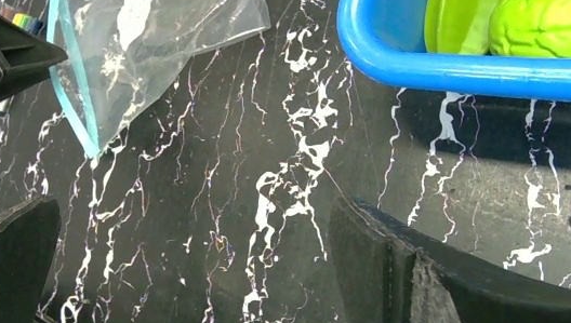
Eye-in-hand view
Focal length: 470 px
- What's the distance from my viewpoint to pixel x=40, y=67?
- About 16.9 inches
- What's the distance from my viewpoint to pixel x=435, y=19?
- About 12.2 inches
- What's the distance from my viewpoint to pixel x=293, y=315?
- About 15.2 inches
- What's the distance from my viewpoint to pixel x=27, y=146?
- About 22.1 inches
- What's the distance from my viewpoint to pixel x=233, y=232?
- About 16.5 inches
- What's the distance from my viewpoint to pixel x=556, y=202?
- About 13.0 inches
